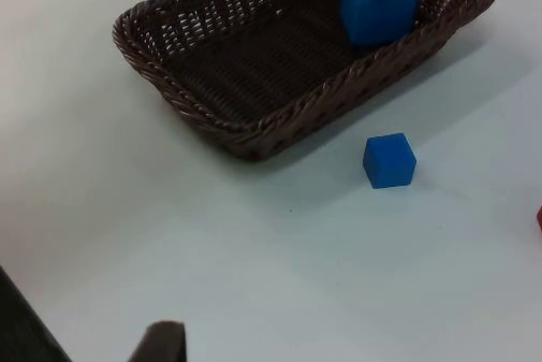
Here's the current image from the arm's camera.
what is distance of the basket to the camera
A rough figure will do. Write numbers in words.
twenty-four inches
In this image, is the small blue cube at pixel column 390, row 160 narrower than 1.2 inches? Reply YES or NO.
NO
